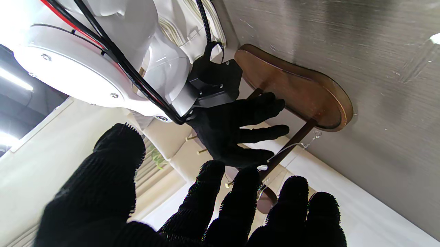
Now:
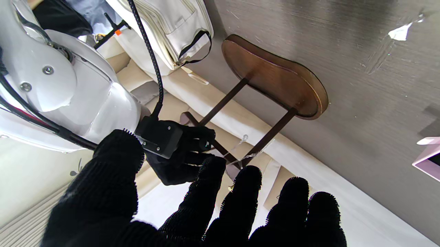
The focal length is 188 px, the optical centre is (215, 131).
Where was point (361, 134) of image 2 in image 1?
[392, 148]
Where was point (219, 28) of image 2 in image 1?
[232, 38]
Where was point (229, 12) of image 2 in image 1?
[243, 22]
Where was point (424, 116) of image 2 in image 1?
out of view
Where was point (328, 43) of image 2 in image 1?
[354, 50]
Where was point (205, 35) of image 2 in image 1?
[217, 45]
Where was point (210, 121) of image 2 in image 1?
hidden
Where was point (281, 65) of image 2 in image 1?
[299, 73]
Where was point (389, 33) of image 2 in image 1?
[432, 37]
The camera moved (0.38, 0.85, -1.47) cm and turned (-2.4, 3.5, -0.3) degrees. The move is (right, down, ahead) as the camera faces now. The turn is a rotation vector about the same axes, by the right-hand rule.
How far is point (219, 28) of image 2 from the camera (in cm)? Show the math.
Match in image 1: (232, 38)
Lens distortion: small
Without the rotation = (232, 38) rotated by (2.4, -3.5, 0.3) degrees = (221, 28)
Parallax in x = 221 - 219 = 2 px, too small to triangulate
Depth ≈ 36.0 cm
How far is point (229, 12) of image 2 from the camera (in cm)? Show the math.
Match in image 1: (243, 22)
Lens distortion: small
Without the rotation = (243, 22) rotated by (2.4, -3.5, 0.3) degrees = (233, 12)
Parallax in x = 233 - 229 = 4 px, too small to triangulate
Depth ≈ 29.6 cm
